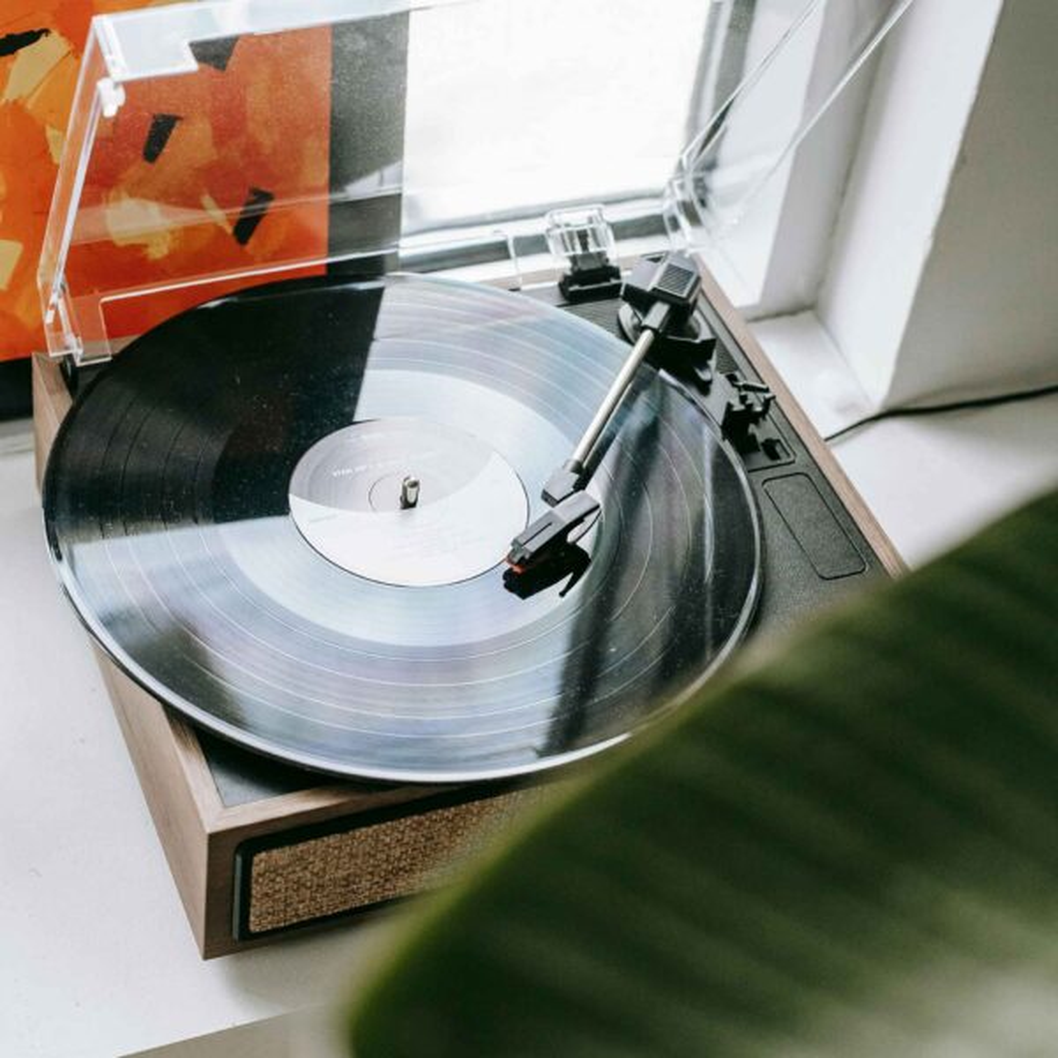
Is the vinyl record more in the foreground than the point at (827, 387)? Return a boolean.
True
How far back from the lens is the point at (163, 367)? Use a full sentence.
From the viewpoint of this photo, the point at (163, 367) is 1.06 m away.
How far off is the point at (815, 526) from whoever took this picture? Use a full sentence.
Looking through the camera, the point at (815, 526) is about 1.07 m away.
Say how far the point at (492, 900) is from the vinyl record seen at (378, 584). Use a full sentence.
A string stretched from the point at (492, 900) to the vinyl record seen at (378, 584) would measure 0.53 m.
I'd like the distance from the camera to the point at (492, 900). Use a full sentence.
From the viewpoint of this photo, the point at (492, 900) is 0.49 m away.
Between the point at (163, 367) and the point at (815, 526), what's the distance? Use a full sentence.
In the real scene, the point at (163, 367) and the point at (815, 526) are separated by 0.29 m, point to point.
